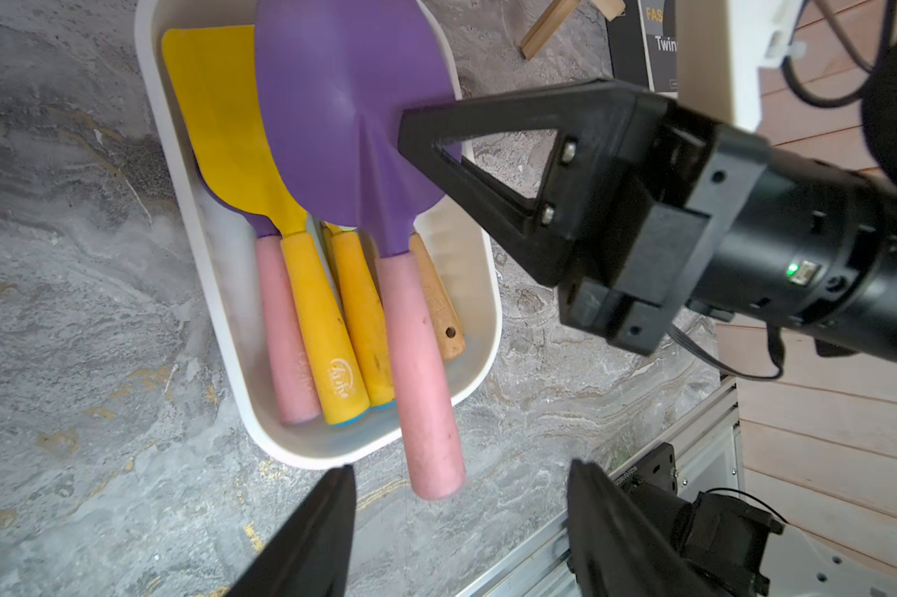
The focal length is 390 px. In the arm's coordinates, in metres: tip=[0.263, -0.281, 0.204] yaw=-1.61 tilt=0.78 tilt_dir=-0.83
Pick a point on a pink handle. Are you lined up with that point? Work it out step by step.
Pink handle: pixel (427, 421)
Going straight down, the gripper lands at: (314, 374)
Offset right in the picture ≈ 0.022 m
Offset up in the picture ≈ -0.006 m
Picture right, in the arm's axes = (cos(yaw), sin(yaw)) = (cos(-1.61), sin(-1.61)) = (-0.039, -0.999)
Picture up, in the arm's axes = (-sin(yaw), cos(yaw)) = (0.999, -0.039)
Move = offset right × picture right + offset up × picture up = 0.022 × (-0.039, -0.999) + (-0.006) × (0.999, -0.039) = (-0.007, -0.022) m
Target = tip + move = (0.263, -0.281) + (-0.007, -0.022) = (0.256, -0.303) m
Distance to move = √((-0.007)² + (-0.022)²) = 0.023 m
Lined up (within 0.02 m)? 0.023 ≥ 0.02, so no
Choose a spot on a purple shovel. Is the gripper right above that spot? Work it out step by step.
Purple shovel: pixel (351, 62)
Going straight down, the gripper lands at: (314, 374)
Offset right in the picture ≈ -0.014 m (as if seen from straight overhead; perspective puts the point's pixel right of the landing spot)
Offset up in the picture ≈ 0.114 m
Picture right, in the arm's axes = (cos(yaw), sin(yaw)) = (cos(-1.61), sin(-1.61)) = (-0.039, -0.999)
Picture up, in the arm's axes = (-sin(yaw), cos(yaw)) = (0.999, -0.039)
Move = offset right × picture right + offset up × picture up = -0.014 × (-0.039, -0.999) + 0.114 × (0.999, -0.039) = (0.114, 0.010) m
Target = tip + move = (0.263, -0.281) + (0.114, 0.010) = (0.377, -0.271) m
Distance to move = √(0.114² + 0.010²) = 0.114 m
Lined up (within 0.02 m)? 0.114 ≥ 0.02, so no
